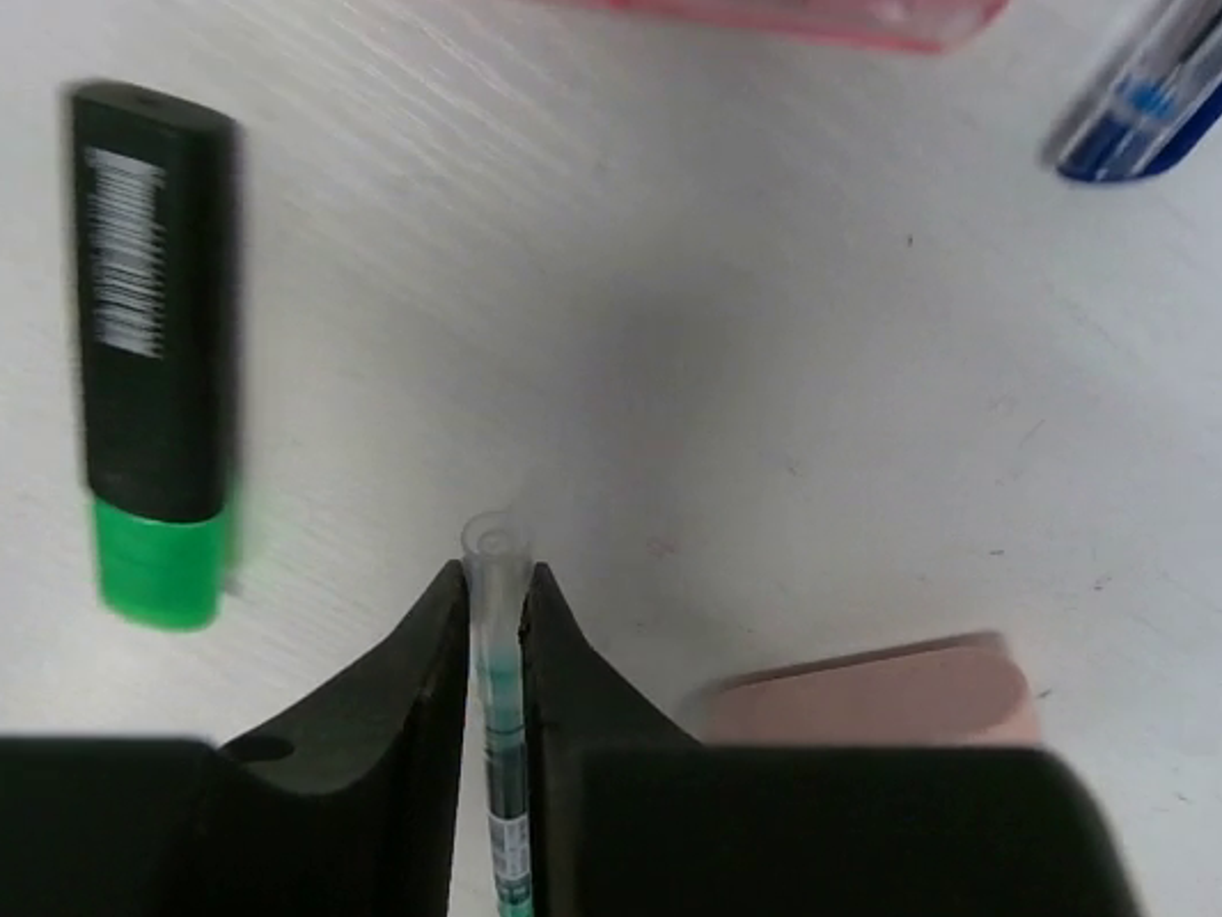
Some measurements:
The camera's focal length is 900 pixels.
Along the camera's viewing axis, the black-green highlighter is 12.7 cm out.
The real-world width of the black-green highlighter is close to 2.5 cm.
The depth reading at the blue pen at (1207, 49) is 10.2 cm.
